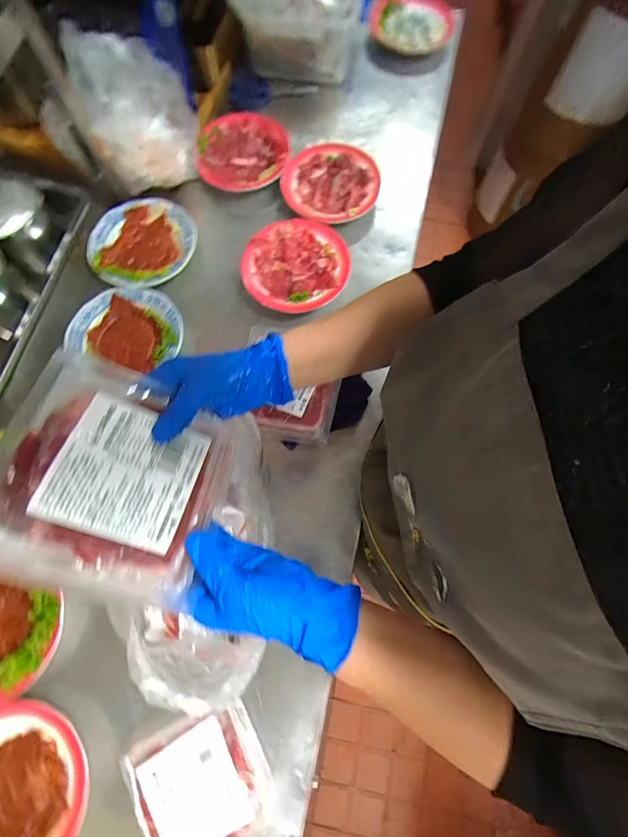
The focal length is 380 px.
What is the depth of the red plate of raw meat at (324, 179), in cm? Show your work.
Endpoints: (279, 183), (380, 182)
True span ~ 17.5 cm
Span in pixels = sqrt((380 - 279)**2 + (183 - 182)**2) = 101 px
Distance = focal length * true span / span in pixels = 380 * 17.5 / 101 = 65.8 cm
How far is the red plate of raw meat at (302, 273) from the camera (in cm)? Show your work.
Endpoints: (240, 266), (351, 266)
True span ~ 17.7 cm
Span in pixels = 351 - 240 = 111 px
Distance = focal length * true span / span in pixels = 380 * 17.7 / 111 = 60.6 cm
